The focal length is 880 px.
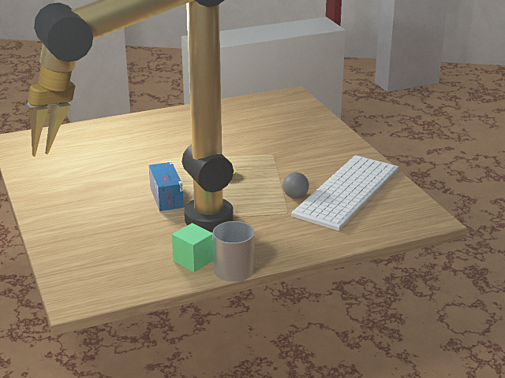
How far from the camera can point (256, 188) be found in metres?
2.275

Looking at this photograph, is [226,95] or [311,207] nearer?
[311,207]

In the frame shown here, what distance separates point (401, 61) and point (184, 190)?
2338mm

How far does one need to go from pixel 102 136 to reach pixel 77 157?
0.137 metres

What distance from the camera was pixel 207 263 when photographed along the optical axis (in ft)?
6.468

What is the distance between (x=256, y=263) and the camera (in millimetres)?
1978

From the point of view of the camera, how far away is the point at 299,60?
136.79 inches

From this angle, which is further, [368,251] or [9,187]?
[9,187]

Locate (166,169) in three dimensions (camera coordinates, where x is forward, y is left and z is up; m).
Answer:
(2.221, 0.217, 0.049)

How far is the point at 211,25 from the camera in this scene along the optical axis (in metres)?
1.868

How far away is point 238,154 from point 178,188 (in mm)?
331

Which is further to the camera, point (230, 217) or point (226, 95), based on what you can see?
point (226, 95)

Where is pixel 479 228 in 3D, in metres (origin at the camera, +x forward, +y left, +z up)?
(3.273, -0.841, -0.148)

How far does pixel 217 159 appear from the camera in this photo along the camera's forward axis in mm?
2011

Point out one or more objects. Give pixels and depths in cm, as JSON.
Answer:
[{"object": "mug", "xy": [233, 255], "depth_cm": 188.3}]

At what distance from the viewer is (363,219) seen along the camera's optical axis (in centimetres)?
214.3

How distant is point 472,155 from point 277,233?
193.5cm

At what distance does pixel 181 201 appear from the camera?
2179 millimetres
